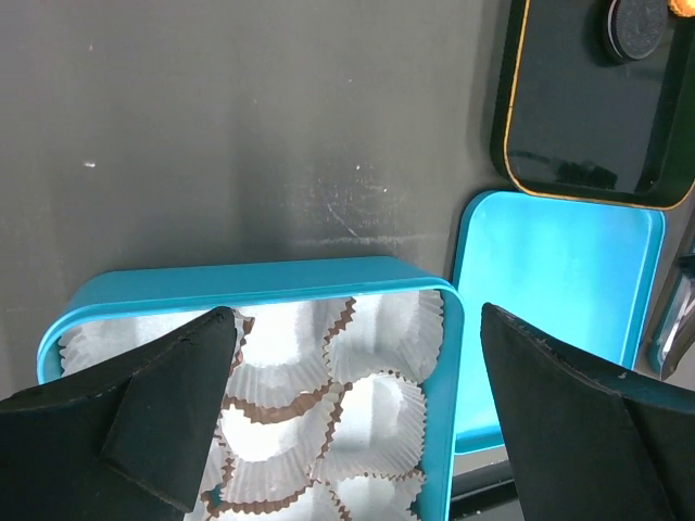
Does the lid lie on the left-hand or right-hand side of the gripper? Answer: right
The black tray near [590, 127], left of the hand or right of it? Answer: right
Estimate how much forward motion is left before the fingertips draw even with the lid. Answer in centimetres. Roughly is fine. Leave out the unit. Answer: 12
